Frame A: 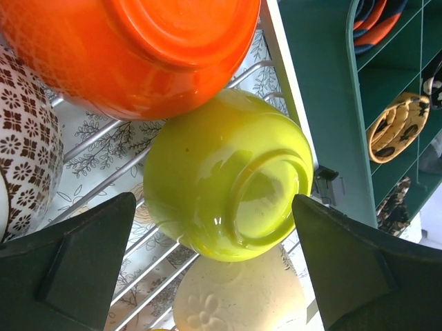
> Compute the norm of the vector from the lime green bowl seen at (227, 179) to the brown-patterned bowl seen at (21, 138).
It comes to 83 mm.
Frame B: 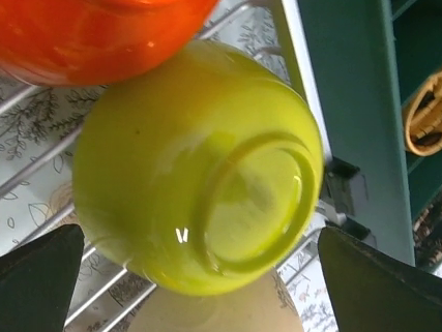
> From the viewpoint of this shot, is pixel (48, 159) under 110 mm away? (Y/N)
N.
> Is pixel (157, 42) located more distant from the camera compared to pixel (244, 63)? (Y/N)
N.
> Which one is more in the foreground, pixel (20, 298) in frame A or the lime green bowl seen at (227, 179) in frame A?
Pixel (20, 298) in frame A is nearer the lens.
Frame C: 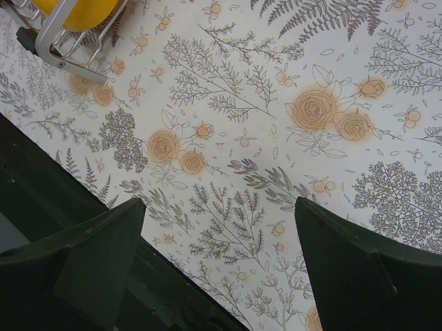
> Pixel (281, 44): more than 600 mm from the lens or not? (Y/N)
N.
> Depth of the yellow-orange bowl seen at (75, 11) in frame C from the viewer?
Its depth is about 255 mm.
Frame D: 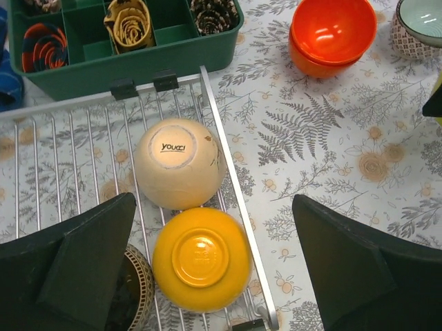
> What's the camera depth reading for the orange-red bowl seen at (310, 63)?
375 mm or so.
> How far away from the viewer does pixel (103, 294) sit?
Around 112 mm.
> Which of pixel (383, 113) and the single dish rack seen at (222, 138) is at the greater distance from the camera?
The more distant is pixel (383, 113).
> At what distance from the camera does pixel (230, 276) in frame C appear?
Maybe 304 mm.
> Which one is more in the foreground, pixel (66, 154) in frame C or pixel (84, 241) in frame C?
Pixel (84, 241) in frame C sits closer.
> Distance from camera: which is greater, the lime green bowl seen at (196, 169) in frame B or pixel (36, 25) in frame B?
Probably the lime green bowl seen at (196, 169) in frame B.
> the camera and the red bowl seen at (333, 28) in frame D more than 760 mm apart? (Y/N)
N.
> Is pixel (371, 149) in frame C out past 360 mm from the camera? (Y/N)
N.
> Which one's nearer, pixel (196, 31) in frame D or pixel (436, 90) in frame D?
I'd say pixel (436, 90) in frame D.
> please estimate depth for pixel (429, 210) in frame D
About 366 mm from the camera.
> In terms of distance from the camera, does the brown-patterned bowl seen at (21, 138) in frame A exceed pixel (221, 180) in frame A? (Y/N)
N.
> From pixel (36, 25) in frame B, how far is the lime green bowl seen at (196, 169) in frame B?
I'd say 64 mm.
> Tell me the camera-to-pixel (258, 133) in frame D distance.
Around 399 mm.
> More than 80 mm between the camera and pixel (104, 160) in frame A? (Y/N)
Y.
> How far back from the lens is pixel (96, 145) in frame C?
Depth: 346 mm.
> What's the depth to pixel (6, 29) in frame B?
That's 89 mm.
